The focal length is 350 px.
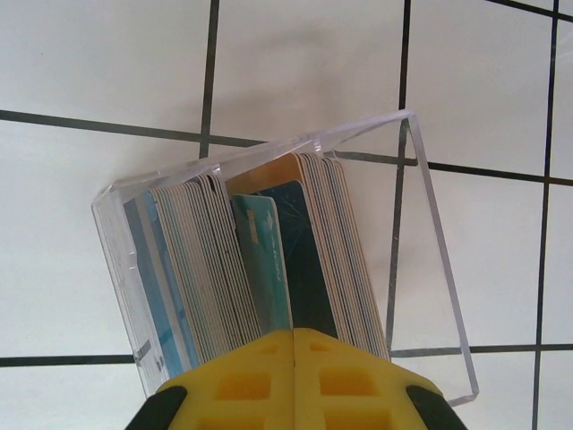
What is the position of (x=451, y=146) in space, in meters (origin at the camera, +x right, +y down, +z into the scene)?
(0.090, -0.039, 0.192)

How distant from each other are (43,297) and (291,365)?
125mm

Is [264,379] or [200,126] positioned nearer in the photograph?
[264,379]

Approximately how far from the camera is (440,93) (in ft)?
0.623

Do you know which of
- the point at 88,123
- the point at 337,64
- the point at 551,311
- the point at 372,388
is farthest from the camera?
the point at 551,311

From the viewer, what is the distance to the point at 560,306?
8.30 inches

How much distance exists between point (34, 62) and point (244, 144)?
9.1 centimetres

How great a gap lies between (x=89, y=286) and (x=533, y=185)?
24.0cm

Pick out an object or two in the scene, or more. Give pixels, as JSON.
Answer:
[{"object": "teal card", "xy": [261, 260]}, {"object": "clear box", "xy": [421, 269]}, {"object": "credit cards", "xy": [187, 269]}]

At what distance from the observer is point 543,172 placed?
208 millimetres

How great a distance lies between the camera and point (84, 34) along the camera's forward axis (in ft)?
0.483

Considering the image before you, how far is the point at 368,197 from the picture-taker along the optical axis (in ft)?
0.589

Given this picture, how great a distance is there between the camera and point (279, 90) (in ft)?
0.551

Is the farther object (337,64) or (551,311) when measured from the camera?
(551,311)

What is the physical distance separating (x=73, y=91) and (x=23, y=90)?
1.8cm

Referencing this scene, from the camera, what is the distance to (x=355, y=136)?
17.8 cm

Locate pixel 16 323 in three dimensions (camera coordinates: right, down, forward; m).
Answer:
(-0.109, 0.043, 0.142)

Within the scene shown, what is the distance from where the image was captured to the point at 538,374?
20.7 centimetres
